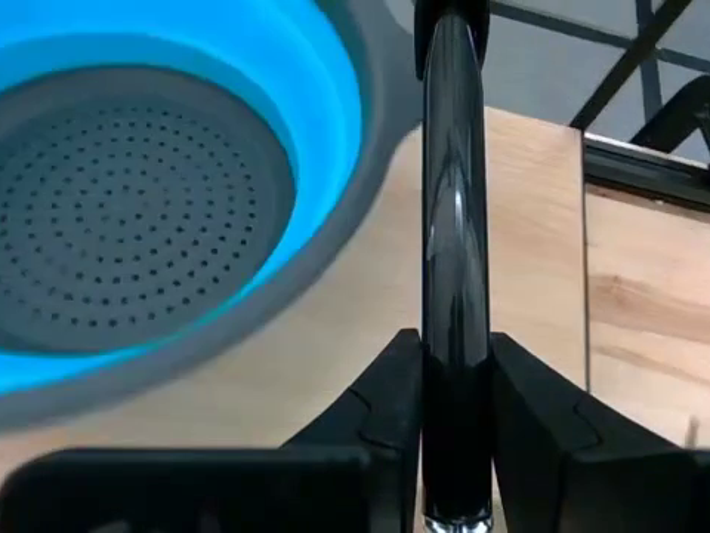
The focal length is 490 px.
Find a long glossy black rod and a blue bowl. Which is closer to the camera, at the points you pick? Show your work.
Long glossy black rod: at (457, 453), depth ≈ 8.7 cm
Blue bowl: at (309, 58), depth ≈ 18.9 cm
Depths: 8.7 < 18.9
Answer: long glossy black rod
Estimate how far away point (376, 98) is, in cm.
15.3
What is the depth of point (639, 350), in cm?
27.4
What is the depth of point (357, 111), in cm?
16.8
